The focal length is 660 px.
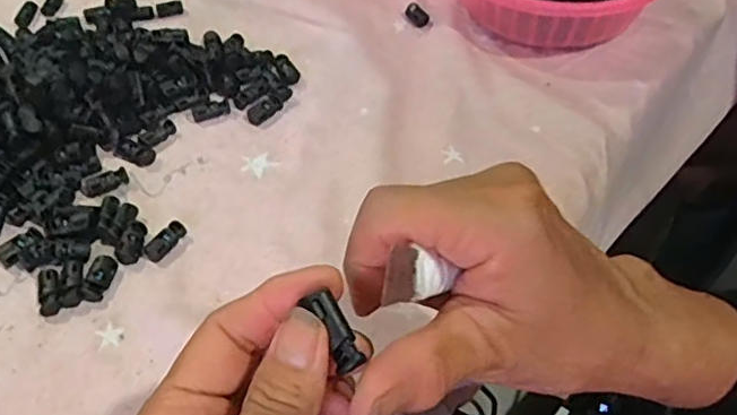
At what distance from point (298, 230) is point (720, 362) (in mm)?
233

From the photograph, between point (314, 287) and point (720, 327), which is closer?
point (314, 287)

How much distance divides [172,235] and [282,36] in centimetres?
22.0

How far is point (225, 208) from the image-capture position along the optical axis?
0.42 metres

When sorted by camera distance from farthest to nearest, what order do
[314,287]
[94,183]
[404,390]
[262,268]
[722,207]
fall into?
[722,207] > [94,183] > [262,268] > [314,287] > [404,390]

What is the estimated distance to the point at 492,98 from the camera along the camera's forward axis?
47.9 centimetres

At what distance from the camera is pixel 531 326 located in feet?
0.73

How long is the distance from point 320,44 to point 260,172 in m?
0.14

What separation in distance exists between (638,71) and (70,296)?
0.42 meters

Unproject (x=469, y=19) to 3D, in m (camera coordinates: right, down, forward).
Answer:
(0.082, -0.153, 0.550)

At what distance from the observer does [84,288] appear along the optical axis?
0.36m

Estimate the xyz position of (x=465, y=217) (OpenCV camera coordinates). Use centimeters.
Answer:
(3.1, 0.3, 21.5)

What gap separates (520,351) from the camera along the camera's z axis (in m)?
0.23

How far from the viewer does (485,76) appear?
19.49 inches

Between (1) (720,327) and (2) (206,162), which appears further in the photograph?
(2) (206,162)

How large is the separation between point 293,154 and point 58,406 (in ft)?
0.71

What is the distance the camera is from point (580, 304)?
22.8 cm

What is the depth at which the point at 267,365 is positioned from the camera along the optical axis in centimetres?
20.0

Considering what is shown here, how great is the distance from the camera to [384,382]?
0.622 feet

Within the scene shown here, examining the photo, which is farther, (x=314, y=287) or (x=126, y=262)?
(x=126, y=262)

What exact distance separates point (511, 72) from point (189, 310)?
0.29 m

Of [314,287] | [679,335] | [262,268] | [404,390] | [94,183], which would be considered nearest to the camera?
[404,390]

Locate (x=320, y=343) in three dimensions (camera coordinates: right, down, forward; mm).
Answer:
(-15, 42, 201)
